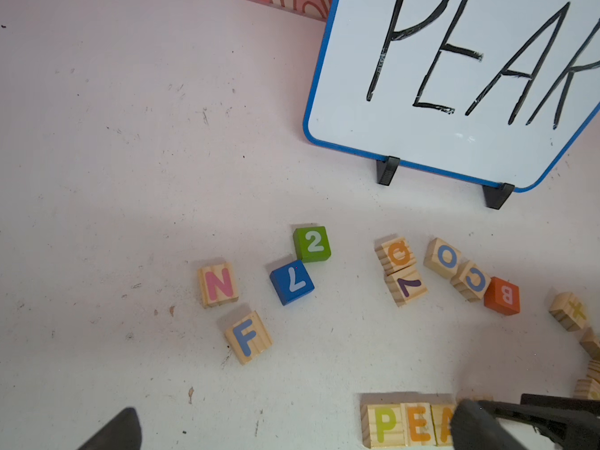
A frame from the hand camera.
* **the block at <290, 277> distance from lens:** 264 millimeters
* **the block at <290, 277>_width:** 32 millimeters
